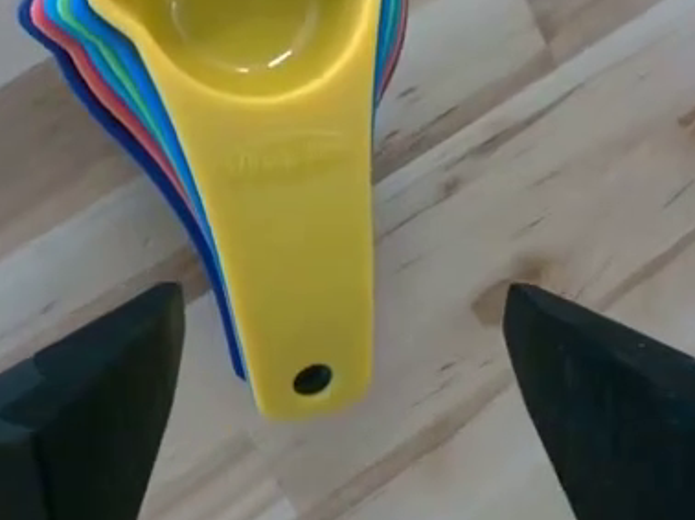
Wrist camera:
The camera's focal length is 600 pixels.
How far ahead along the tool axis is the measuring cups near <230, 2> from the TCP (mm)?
40 mm.
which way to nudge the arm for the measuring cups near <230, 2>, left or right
Left.
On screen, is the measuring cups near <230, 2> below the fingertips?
No.
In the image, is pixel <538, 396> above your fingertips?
No.
